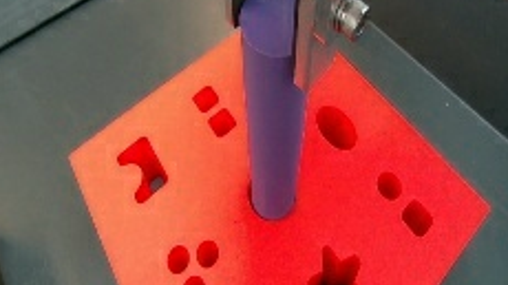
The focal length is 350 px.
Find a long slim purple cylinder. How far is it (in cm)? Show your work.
Location: (274, 104)
Edges: (245, 103), (303, 99)
Size in pixels = sqrt((303 - 245)^2 + (103 - 99)^2) = 58 px
True size ≈ 2.8 cm
Depth = focal length * true size / size in pixels = 350 * 2.8 / 58 = 16.9 cm
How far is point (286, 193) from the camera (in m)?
0.222
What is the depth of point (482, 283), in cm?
26.9
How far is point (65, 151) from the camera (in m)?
0.336
